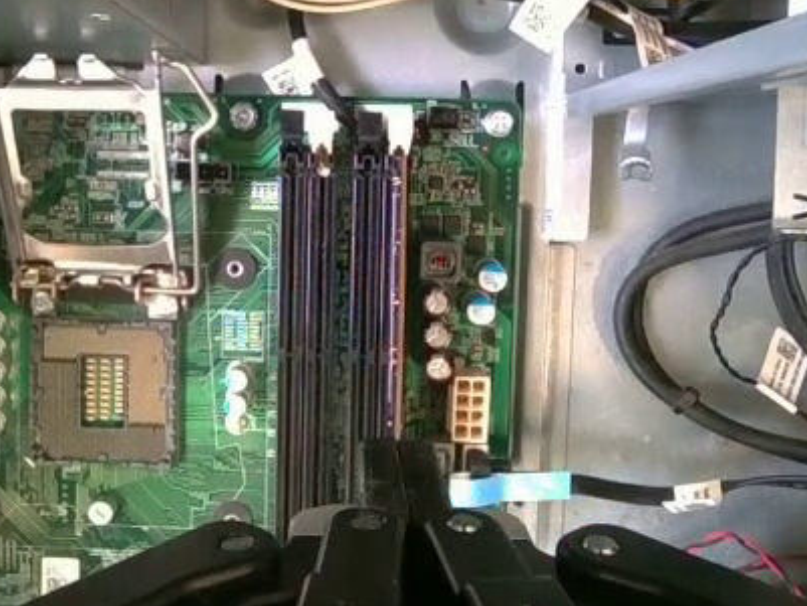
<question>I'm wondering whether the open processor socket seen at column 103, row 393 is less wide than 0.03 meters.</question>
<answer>No.</answer>
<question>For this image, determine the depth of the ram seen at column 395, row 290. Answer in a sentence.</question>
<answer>Along the camera's viewing axis, the ram seen at column 395, row 290 is 0.201 meters out.</answer>
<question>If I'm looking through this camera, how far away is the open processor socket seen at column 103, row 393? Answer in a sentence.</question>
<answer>The camera depth at the open processor socket seen at column 103, row 393 is 0.230 meters.</answer>
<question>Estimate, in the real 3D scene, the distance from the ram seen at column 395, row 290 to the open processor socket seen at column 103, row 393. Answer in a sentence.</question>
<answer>Going straight from the ram seen at column 395, row 290 to the open processor socket seen at column 103, row 393 covers 0.093 meters.</answer>
